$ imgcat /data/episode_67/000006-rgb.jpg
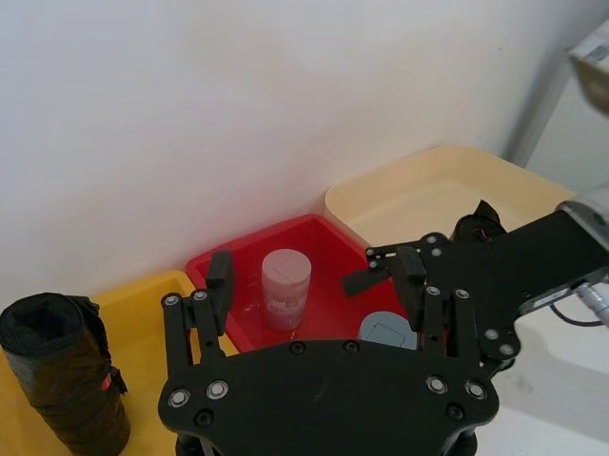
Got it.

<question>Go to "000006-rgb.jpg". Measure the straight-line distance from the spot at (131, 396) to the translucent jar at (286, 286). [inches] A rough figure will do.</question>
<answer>7 inches</answer>
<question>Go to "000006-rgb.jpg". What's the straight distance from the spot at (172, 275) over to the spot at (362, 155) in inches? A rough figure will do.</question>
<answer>12 inches</answer>
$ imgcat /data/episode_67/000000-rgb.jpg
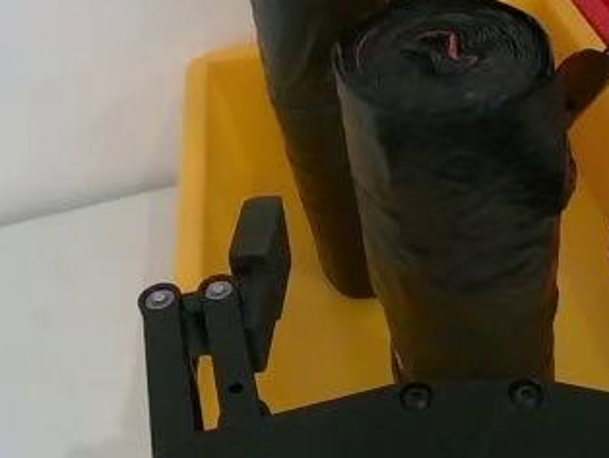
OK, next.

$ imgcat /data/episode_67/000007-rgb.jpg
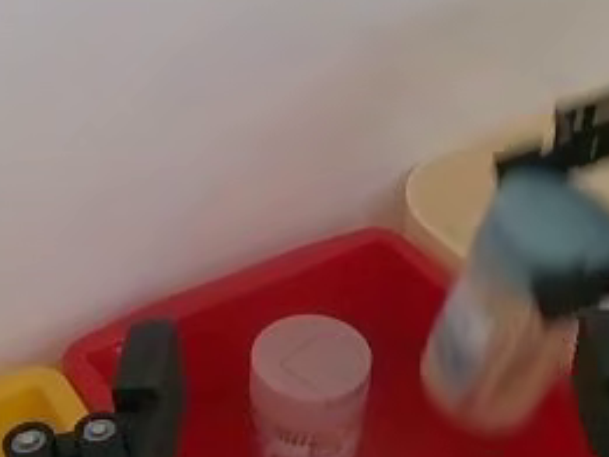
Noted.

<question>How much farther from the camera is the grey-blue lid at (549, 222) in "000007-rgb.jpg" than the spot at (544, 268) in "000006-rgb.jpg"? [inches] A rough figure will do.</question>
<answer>3 inches</answer>
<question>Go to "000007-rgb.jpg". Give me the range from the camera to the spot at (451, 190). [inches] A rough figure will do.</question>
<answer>21 inches</answer>
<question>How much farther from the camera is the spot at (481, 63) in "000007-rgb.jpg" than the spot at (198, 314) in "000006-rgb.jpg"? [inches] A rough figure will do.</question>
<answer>14 inches</answer>
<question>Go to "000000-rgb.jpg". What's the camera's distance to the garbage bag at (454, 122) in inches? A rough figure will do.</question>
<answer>5 inches</answer>
